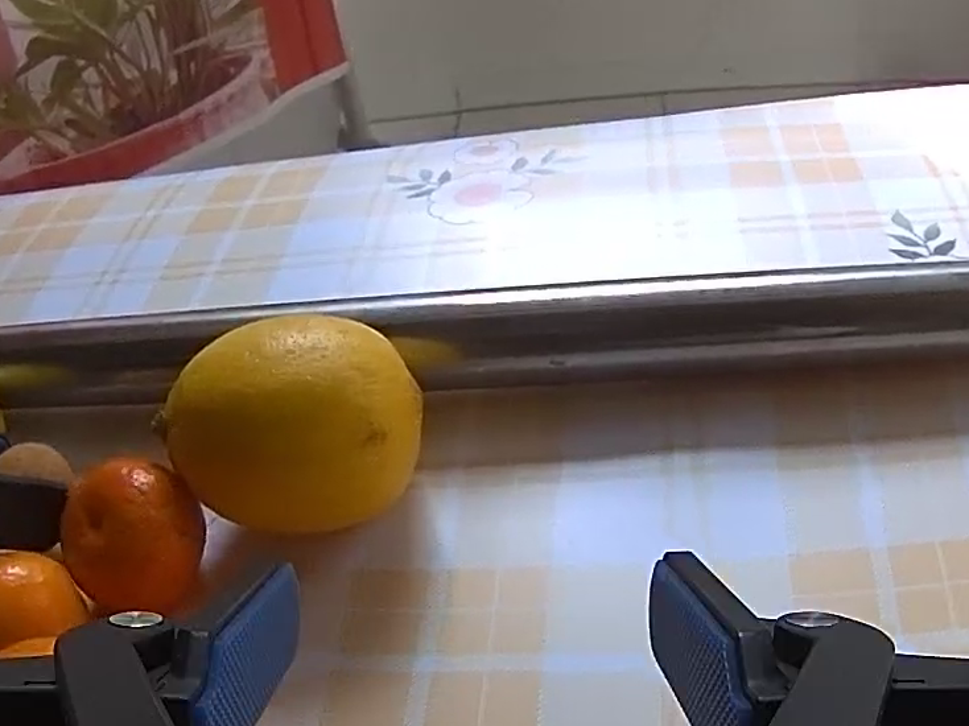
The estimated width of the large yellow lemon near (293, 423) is 7 centimetres.
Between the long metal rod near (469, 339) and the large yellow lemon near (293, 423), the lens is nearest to the large yellow lemon.
